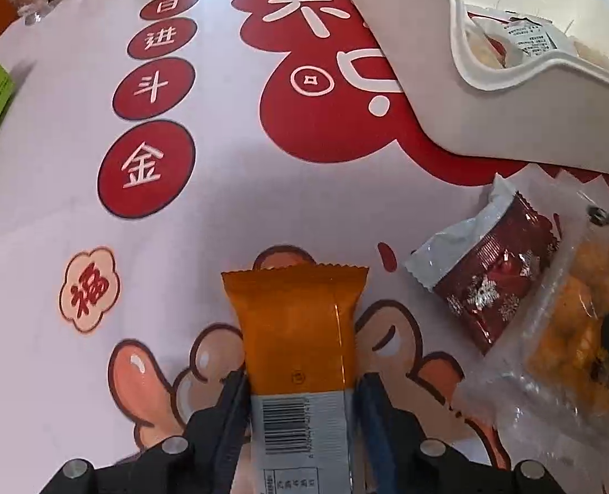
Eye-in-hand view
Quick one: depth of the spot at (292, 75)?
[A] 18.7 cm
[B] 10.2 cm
[A] 18.7 cm
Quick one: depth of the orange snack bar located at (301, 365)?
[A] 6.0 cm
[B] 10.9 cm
[B] 10.9 cm
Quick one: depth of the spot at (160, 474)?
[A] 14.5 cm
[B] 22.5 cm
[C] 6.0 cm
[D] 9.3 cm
[C] 6.0 cm
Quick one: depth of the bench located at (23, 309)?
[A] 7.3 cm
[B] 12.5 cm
[B] 12.5 cm
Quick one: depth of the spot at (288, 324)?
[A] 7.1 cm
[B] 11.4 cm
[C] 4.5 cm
[B] 11.4 cm
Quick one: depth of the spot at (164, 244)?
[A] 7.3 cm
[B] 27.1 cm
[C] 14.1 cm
[C] 14.1 cm
